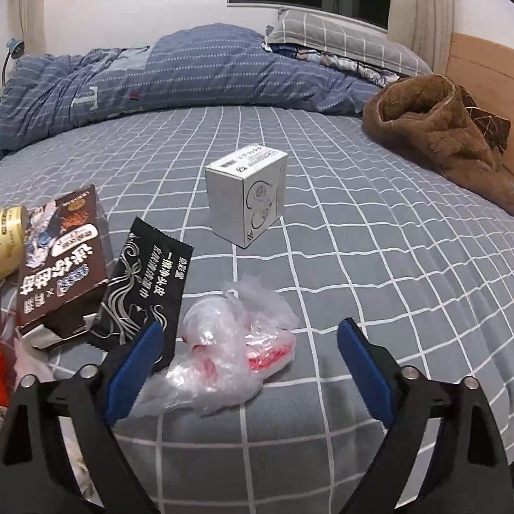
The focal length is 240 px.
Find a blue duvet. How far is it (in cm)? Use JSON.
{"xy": [167, 79], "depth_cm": 55.1}
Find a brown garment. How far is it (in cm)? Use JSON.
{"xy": [435, 130], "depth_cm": 34.4}
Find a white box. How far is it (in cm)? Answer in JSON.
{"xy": [246, 193], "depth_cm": 18.2}
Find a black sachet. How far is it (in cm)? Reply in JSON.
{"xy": [148, 288], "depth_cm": 16.3}
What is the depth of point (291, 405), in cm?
12.4
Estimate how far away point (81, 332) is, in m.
0.139
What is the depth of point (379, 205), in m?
0.277
